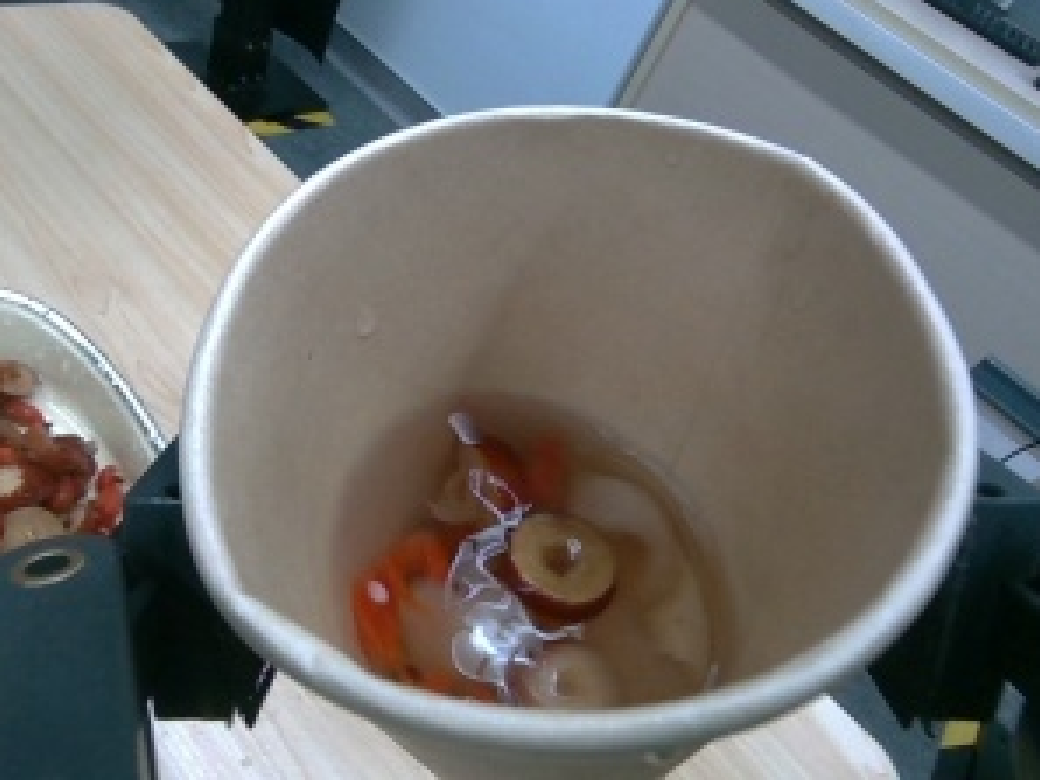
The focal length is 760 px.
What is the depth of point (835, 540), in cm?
8.3
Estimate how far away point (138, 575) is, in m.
0.070
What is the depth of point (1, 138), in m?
0.489
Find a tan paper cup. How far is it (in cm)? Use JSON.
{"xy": [604, 264], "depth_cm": 11.2}
